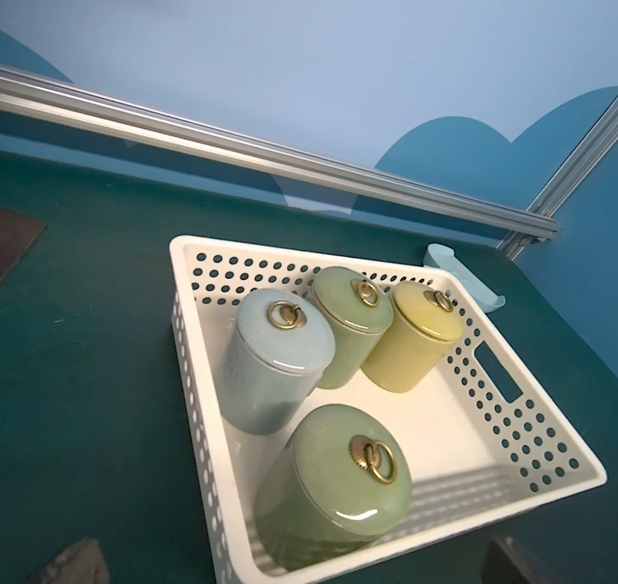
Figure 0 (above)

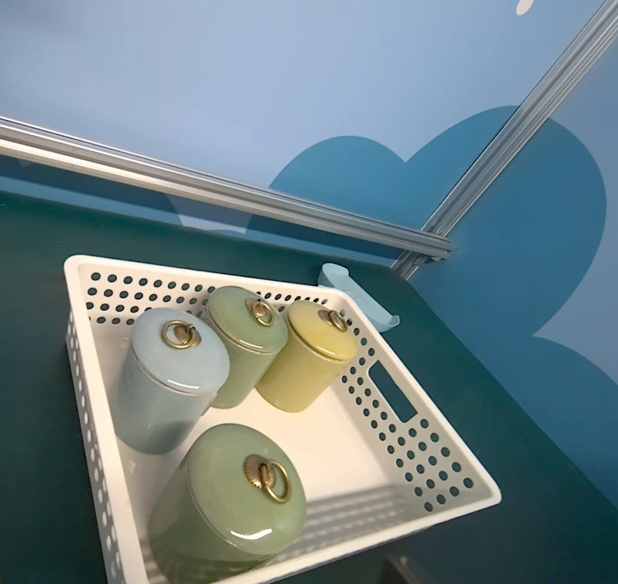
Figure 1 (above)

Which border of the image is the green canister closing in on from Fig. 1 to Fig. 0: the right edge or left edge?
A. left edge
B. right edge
B. right edge
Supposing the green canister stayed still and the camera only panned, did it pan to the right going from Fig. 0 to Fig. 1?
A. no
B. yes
B. yes
